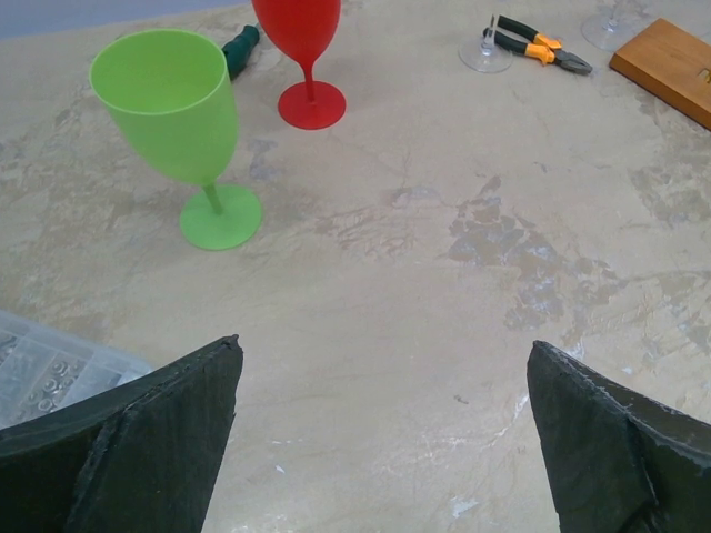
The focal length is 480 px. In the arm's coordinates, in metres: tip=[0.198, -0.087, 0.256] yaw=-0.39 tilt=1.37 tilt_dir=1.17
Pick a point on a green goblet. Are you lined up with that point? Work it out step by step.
Green goblet: at (159, 78)
Going straight down, the gripper lands at: (374, 464)
Gap right in the picture ≈ -0.167 m
Gap up in the picture ≈ 0.241 m
Picture right, in the arm's axes = (cos(yaw), sin(yaw)) = (cos(-0.39), sin(-0.39)) = (0.925, -0.380)
Picture up, in the arm's axes = (-sin(yaw), cos(yaw)) = (0.380, 0.925)
Move = gap right × picture right + gap up × picture up = -0.167 × (0.925, -0.380) + 0.241 × (0.380, 0.925) = (-0.063, 0.286) m
Goal = tip + move = (0.198, -0.087) + (-0.063, 0.286) = (0.135, 0.199) m
Distance to move = √((-0.063)² + 0.286²) = 0.293 m
Lined up (within 0.02 m)? 0.293 ≥ 0.02, so no
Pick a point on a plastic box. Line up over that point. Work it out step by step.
Plastic box: at (16, 369)
Going straight down, the gripper lands at: (374, 464)
Gap right in the picture ≈ -0.252 m
Gap up in the picture ≈ 0.052 m
Picture right, in the arm's axes = (cos(yaw), sin(yaw)) = (cos(-0.39), sin(-0.39)) = (0.925, -0.380)
Picture up, in the arm's axes = (-sin(yaw), cos(yaw)) = (0.380, 0.925)
Move = gap right × picture right + gap up × picture up = -0.252 × (0.925, -0.380) + 0.052 × (0.380, 0.925) = (-0.213, 0.144) m
Goal = tip + move = (0.198, -0.087) + (-0.213, 0.144) = (-0.015, 0.057) m
Distance to move = √((-0.213)² + 0.144²) = 0.257 m
Lined up to begin with (within 0.02 m)? 0.257 ≥ 0.02, so no
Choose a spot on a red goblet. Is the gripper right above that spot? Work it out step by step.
Red goblet: at (303, 24)
Going straight down, the gripper lands at: (374, 464)
Gap right in the picture ≈ -0.075 m
Gap up in the picture ≈ 0.335 m
Picture right, in the arm's axes = (cos(yaw), sin(yaw)) = (cos(-0.39), sin(-0.39)) = (0.925, -0.380)
Picture up, in the arm's axes = (-sin(yaw), cos(yaw)) = (0.380, 0.925)
Move = gap right × picture right + gap up × picture up = -0.075 × (0.925, -0.380) + 0.335 × (0.380, 0.925) = (0.058, 0.338) m
Goal = tip + move = (0.198, -0.087) + (0.058, 0.338) = (0.256, 0.251) m
Distance to move = √(0.058² + 0.338²) = 0.343 m
Lined up (within 0.02 m)? 0.343 ≥ 0.02, so no
